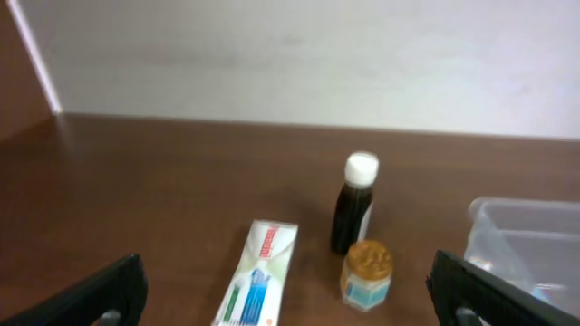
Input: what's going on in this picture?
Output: a dark bottle with a white cap, a small container, a white package with colourful print and a clear plastic bin sit on a brown table by a pale wall, with dark gripper fingers at the bottom edge.
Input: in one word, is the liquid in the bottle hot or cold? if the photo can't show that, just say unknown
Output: unknown
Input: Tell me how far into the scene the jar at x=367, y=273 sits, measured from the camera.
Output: 257 millimetres
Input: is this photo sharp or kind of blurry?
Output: it's kind of blurry, with soft edges on everything.
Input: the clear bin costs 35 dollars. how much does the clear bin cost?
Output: the clear bin costs 35 dollars.
